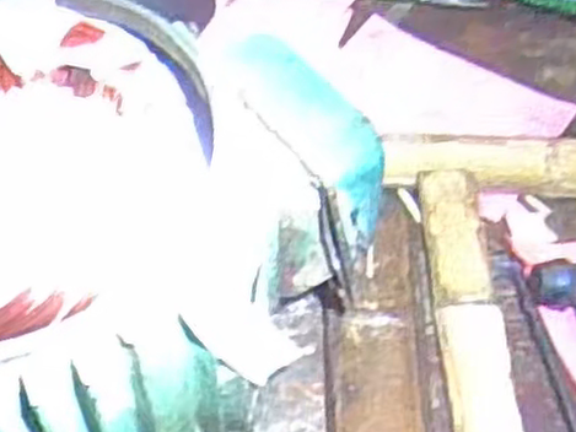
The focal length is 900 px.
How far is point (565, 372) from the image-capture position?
0.496 meters

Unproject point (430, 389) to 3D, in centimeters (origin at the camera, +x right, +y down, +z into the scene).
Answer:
(7.5, 9.3, 49.2)

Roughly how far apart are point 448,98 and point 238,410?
1.075ft

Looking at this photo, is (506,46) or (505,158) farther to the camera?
(506,46)

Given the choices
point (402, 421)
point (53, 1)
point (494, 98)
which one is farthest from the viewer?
point (494, 98)

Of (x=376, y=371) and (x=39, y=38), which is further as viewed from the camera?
(x=376, y=371)

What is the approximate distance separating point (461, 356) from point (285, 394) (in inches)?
3.78

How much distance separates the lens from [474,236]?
53.3cm

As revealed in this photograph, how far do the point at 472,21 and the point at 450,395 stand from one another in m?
0.295

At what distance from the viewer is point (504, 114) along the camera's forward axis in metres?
0.619

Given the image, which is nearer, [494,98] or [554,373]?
[554,373]

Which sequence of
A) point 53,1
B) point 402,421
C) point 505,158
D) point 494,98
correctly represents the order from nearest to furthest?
point 53,1 → point 402,421 → point 505,158 → point 494,98

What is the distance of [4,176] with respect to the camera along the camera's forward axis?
14.06 inches

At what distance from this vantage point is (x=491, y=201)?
1.857 feet

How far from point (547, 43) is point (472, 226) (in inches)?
7.46

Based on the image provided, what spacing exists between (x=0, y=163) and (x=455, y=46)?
382 mm

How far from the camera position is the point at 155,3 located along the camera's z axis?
1.984ft

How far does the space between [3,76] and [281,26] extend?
356 millimetres

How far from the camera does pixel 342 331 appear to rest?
50.6cm

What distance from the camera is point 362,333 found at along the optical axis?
0.505 m

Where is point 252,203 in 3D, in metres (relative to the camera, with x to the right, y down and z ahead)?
(-0.015, -0.006, 0.384)

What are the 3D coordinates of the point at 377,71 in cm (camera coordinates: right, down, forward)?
(6.3, -10.3, 64.7)

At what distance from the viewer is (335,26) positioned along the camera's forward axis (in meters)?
0.669
